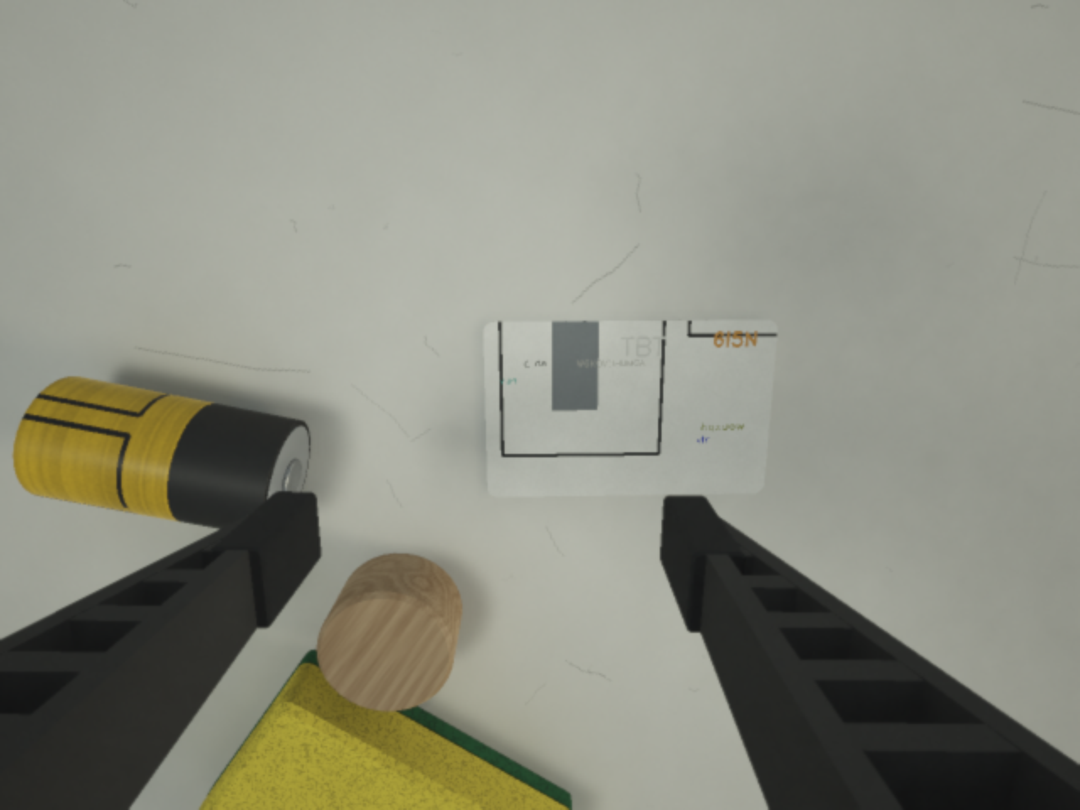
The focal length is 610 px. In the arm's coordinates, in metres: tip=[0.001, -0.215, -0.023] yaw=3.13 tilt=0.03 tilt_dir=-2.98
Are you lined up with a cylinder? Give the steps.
Cylinder: pixel (392, 633)
Going straight down, the gripper lands at: (501, 438)
Error right in the image ≈ -0.030 m
Error up in the image ≈ -0.049 m
Image right, in the arm's axes = (cos(yaw), sin(yaw)) = (cos(3.13), sin(3.13)) = (-1.000, 0.012)
Image up, in the arm's axes = (-sin(yaw), cos(yaw)) = (-0.012, -1.000)
Move = error right × image right + error up × image up = -0.030 × (-1.000, 0.012) + (-0.049) × (-0.012, -1.000) = (0.031, 0.049) m
New position = tip + move = (0.001, -0.215) + (0.031, 0.049) = (0.032, -0.166) m
Distance to move = √(0.031² + 0.049²) = 0.058 m
Lined up (within 0.02 m)? 0.058 ≥ 0.02, so no
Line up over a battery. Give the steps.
Battery: pixel (156, 453)
Going straight down, the gripper lands at: (501, 438)
Error right in the image ≈ -0.084 m
Error up in the image ≈ 0.006 m (measured in the arm's xy plane; from this camera angle, the point appears below the landing spot)
Image right, in the arm's axes = (cos(yaw), sin(yaw)) = (cos(3.13), sin(3.13)) = (-1.000, 0.012)
Image up, in the arm's axes = (-sin(yaw), cos(yaw)) = (-0.012, -1.000)
Move = error right × image right + error up × image up = -0.084 × (-1.000, 0.012) + 0.006 × (-0.012, -1.000) = (0.084, -0.007) m
New position = tip + move = (0.001, -0.215) + (0.084, -0.007) = (0.085, -0.222) m
Distance to move = √(0.084² + (-0.007)²) = 0.084 m
Lined up already (within 0.02 m)? 0.084 ≥ 0.02, so no
